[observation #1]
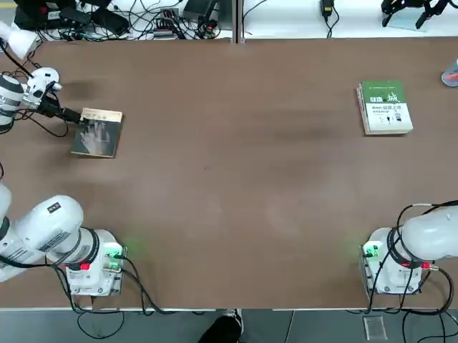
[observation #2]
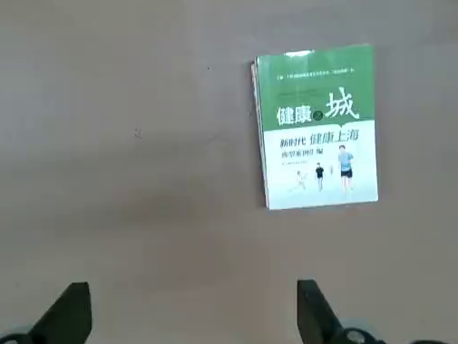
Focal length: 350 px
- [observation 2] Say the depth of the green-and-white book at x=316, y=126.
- 21.3 inches.
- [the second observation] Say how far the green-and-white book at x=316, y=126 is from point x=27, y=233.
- 20.7 inches.
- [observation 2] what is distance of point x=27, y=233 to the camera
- 23.9 inches.
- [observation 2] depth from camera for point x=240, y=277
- 24.9 inches.
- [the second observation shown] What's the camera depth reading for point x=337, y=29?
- 21.8 inches.
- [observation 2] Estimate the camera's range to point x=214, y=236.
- 24.3 inches.
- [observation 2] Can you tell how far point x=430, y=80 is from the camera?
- 22.5 inches.
